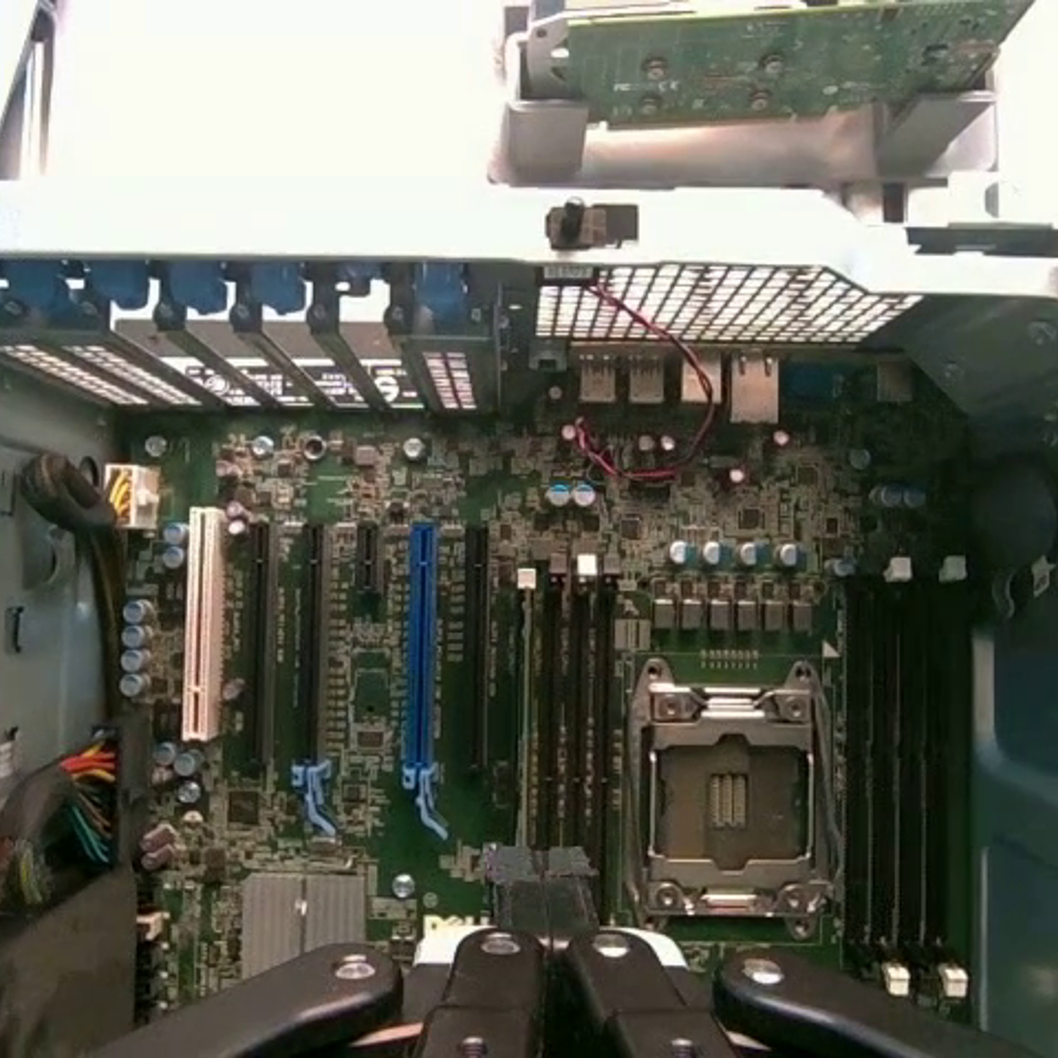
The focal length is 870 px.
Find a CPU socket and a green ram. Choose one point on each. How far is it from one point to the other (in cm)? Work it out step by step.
CPU socket: pixel (732, 794), depth ≈ 32.6 cm
Green ram: pixel (765, 58), depth ≈ 29.8 cm
Difference across the image ≈ 26.3 cm
Depth difference = 32.6 - 29.8 = 2.8 cm
Distance = √(difference across the image² + depth difference²) = √(26.3² + 2.8²) = 26.4 cm
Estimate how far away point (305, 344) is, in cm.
24.5
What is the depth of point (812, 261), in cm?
18.6
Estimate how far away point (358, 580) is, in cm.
32.6
